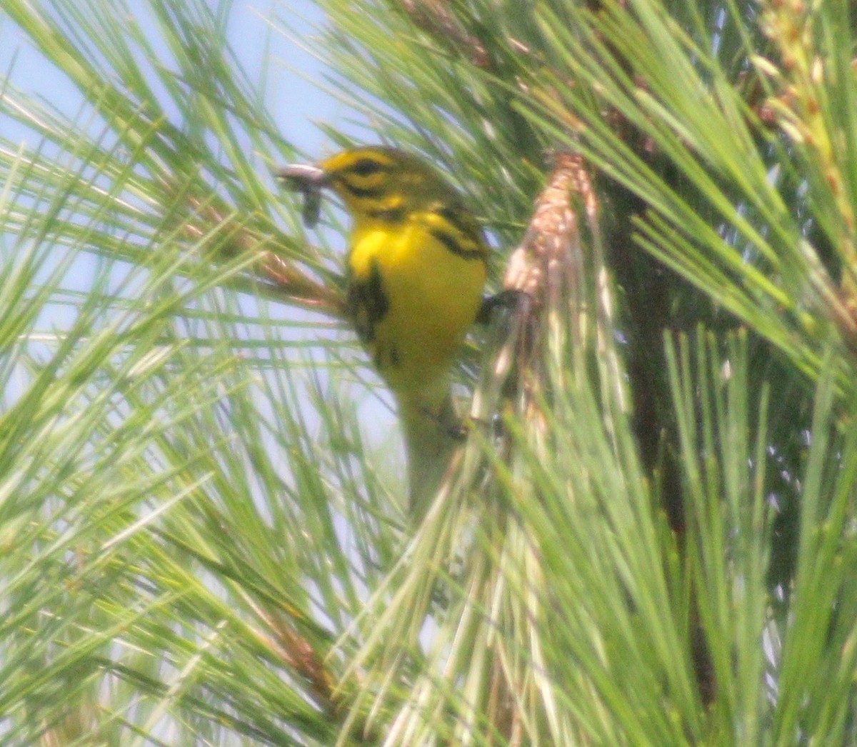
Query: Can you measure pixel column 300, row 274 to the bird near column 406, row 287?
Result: 6.6 centimetres.
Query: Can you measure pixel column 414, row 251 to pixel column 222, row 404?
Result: 13.5 centimetres.
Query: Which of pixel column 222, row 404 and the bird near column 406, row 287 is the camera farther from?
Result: The bird near column 406, row 287.
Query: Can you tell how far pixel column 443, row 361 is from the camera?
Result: 52.7 centimetres.
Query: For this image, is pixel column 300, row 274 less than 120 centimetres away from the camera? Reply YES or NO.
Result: YES.
